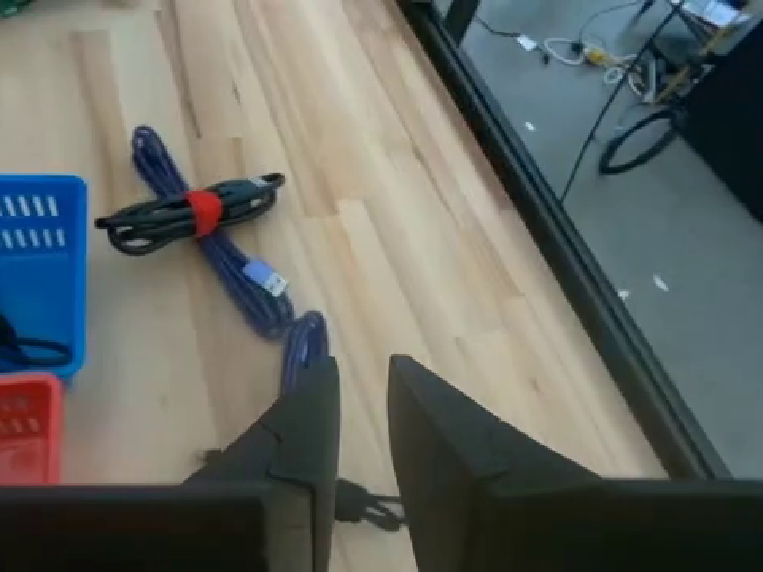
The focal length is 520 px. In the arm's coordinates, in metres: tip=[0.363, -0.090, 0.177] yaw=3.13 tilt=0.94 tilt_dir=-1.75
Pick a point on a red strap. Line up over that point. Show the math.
Red strap: at (207, 207)
Spot straight below the gripper: (258, 516)
Offset right in the image ≈ -0.047 m
Offset up in the image ≈ 0.164 m
Image right, in the arm's axes = (cos(yaw), sin(yaw)) = (cos(3.13), sin(3.13)) = (-1.000, 0.012)
Image up, in the arm's axes = (-sin(yaw), cos(yaw)) = (-0.012, -1.000)
Move = offset right × image right + offset up × image up = -0.047 × (-1.000, 0.012) + 0.164 × (-0.012, -1.000) = (0.045, -0.165) m
New position = tip + move = (0.363, -0.090) + (0.045, -0.165) = (0.408, -0.255) m
Distance to move = √(0.045² + (-0.165)²) = 0.171 m
Lined up before the move (within 0.02 m)? 0.171 ≥ 0.02, so no
